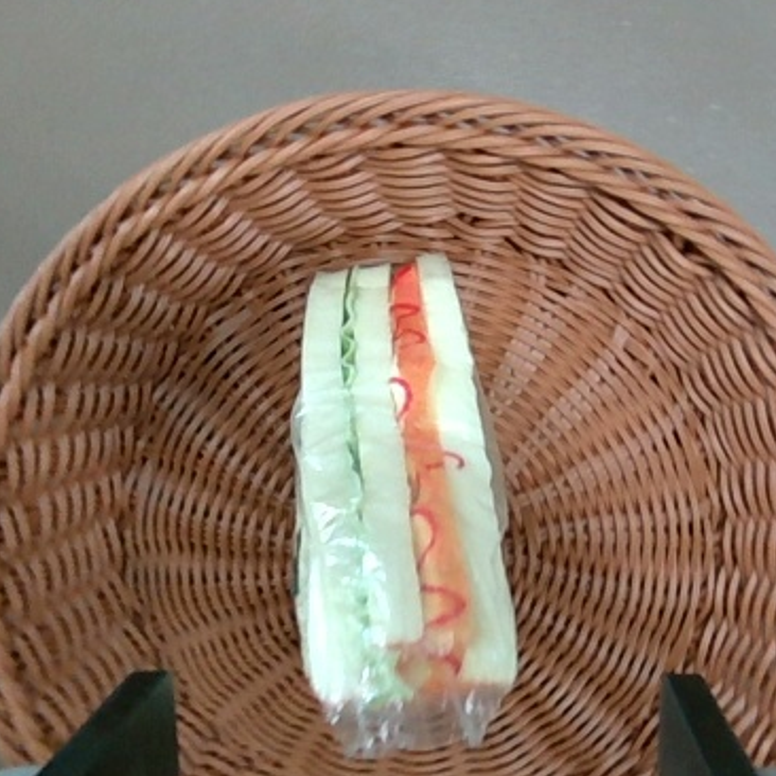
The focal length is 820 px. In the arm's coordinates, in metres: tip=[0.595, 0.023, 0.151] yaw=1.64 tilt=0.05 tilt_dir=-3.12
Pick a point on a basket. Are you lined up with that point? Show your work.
Basket: at (711, 520)
Where the gripper would land: (430, 645)
Gap right in the image: about 0.096 m
Gap up in the image: about 0.000 m
Image right, in the arm's axes = (cos(yaw), sin(yaw)) = (cos(1.64), sin(1.64)) = (-0.069, 0.998)
Image up, in the arm's axes = (-sin(yaw), cos(yaw)) = (-0.998, -0.069)
Move = gap right * image right + gap up * image up = 0.096 * (-0.069, 0.998) + 0.000 * (-0.998, -0.069) = (-0.007, 0.096) m
Goal = tip + move = (0.595, 0.023) + (-0.007, 0.096) = (0.588, 0.119) m
Distance to move = sqrt((-0.007)^2 + 0.096^2) = 0.096 m
Lined up (within 0.02 m)? 0.096 >= 0.02, so no
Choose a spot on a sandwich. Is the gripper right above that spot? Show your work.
Sandwich: at (395, 505)
Where the gripper would land: (430, 645)
Gap right in the image: about -0.010 m
Gap up in the image: about 0.027 m
Image right, in the arm's axes = (cos(yaw), sin(yaw)) = (cos(1.64), sin(1.64)) = (-0.069, 0.998)
Image up, in the arm's axes = (-sin(yaw), cos(yaw)) = (-0.998, -0.069)
Move = gap right * image right + gap up * image up = -0.010 * (-0.069, 0.998) + 0.027 * (-0.998, -0.069) = (-0.026, -0.012) m
Goal = tip + move = (0.595, 0.023) + (-0.026, -0.012) = (0.569, 0.011) m
Distance to move = sqrt((-0.026)^2 + (-0.012)^2) = 0.029 m
Lined up (within 0.02 m)? 0.029 >= 0.02, so no
